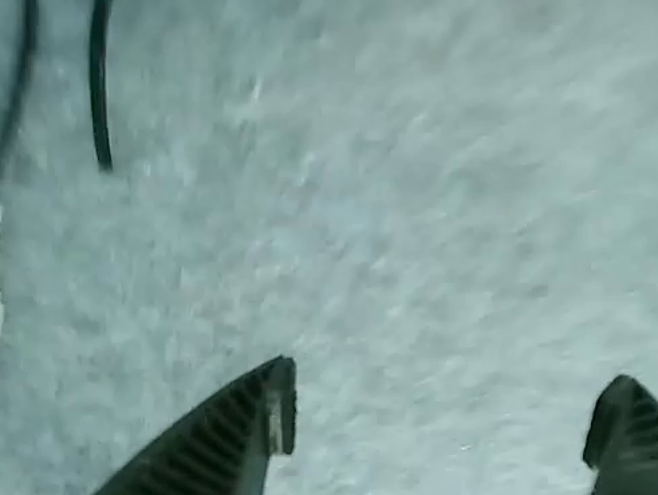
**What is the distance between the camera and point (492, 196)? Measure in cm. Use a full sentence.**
In camera coordinates, point (492, 196) has a depth of 22.0 cm.

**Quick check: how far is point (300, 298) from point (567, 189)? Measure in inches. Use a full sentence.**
The real-world distance between point (300, 298) and point (567, 189) is approximately 4.2 in.

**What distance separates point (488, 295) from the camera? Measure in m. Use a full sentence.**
From the lens, point (488, 295) is about 0.228 m away.

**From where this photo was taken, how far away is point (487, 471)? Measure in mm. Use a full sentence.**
Along the camera's viewing axis, point (487, 471) is 248 mm out.

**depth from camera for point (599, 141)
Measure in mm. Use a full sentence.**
The depth of point (599, 141) is 216 mm.

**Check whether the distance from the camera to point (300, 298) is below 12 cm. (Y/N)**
N

